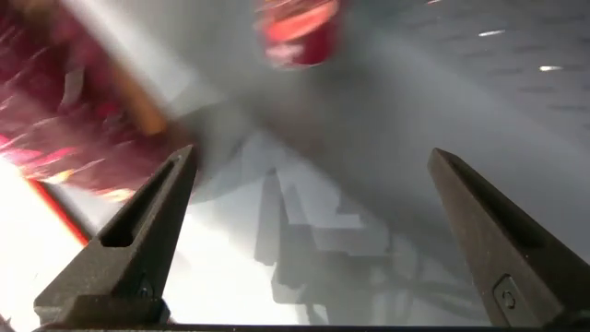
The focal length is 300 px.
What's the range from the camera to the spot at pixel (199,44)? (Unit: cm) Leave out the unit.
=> 29.3
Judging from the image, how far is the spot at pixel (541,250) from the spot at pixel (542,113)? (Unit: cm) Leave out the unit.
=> 24.1
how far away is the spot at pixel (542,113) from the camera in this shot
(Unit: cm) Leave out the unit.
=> 25.3
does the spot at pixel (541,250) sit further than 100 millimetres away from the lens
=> No.
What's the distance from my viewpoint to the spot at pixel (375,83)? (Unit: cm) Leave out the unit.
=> 27.6
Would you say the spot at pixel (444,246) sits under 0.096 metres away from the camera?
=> No.
